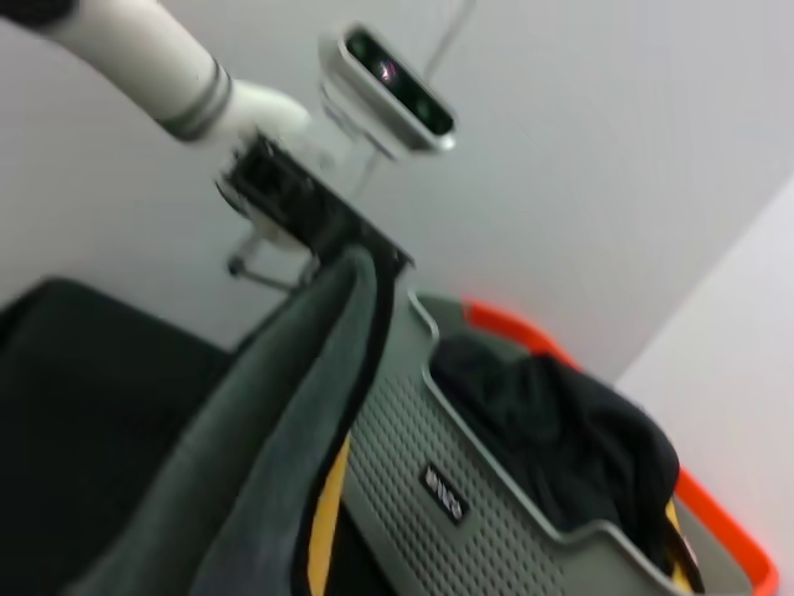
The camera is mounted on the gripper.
est. length of the dark cloth at (583, 450) - 22.6 cm
